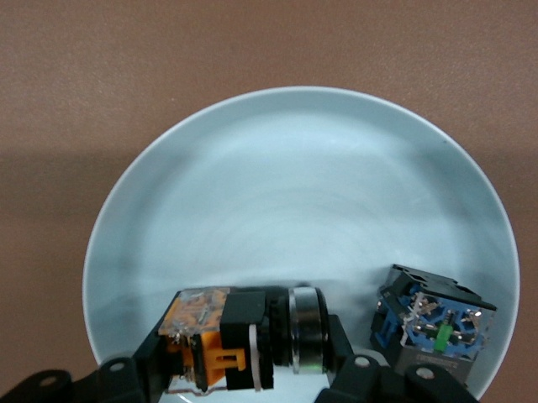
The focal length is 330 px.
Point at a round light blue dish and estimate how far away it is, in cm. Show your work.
Location: (320, 186)
Edge pixels: (99, 214), (516, 252)
Size in pixels = √((516 - 99)² + (252 - 214)²) = 419 px
Actual size ≈ 17.0 cm
Distance = focal length · actual size / size in pixels = 330 · 17.0 / 419 = 13.4 cm
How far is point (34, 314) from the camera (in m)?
0.160
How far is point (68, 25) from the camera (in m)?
0.133
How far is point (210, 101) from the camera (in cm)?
13.9
